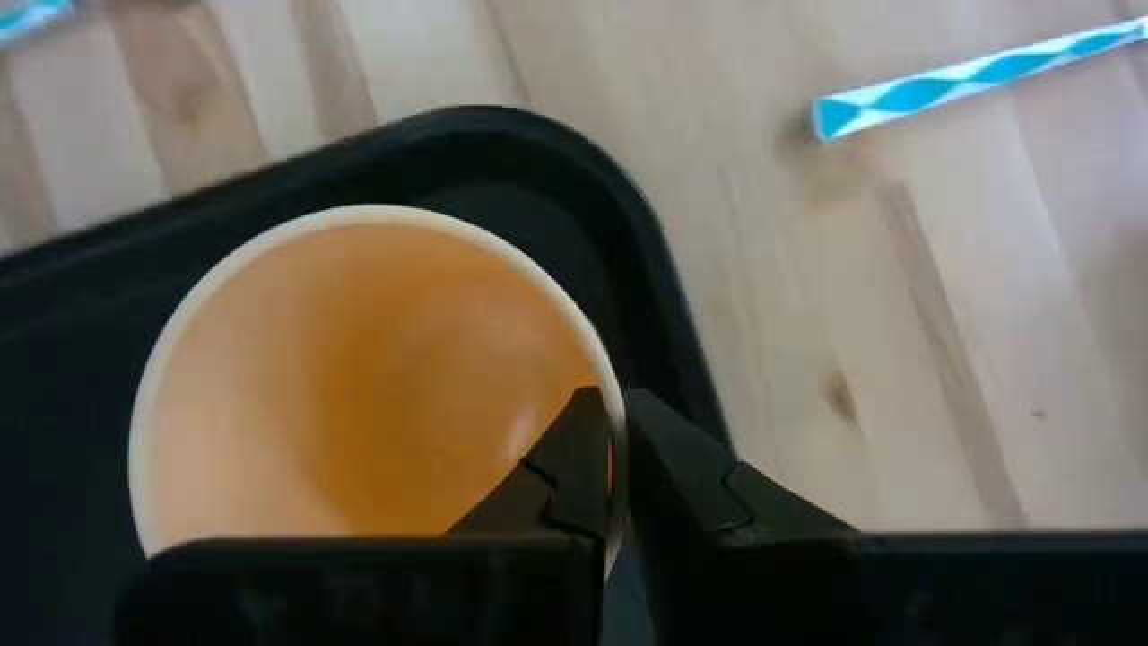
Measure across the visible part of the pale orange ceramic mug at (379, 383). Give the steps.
Actual size ~ 7.8 cm
Edge pixels: (144, 378), (619, 389)
Size in pixels = sqrt((619 - 144)**2 + (389 - 378)**2) = 475 px
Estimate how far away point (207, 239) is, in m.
0.214
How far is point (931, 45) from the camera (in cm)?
21.0
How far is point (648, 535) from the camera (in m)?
0.085
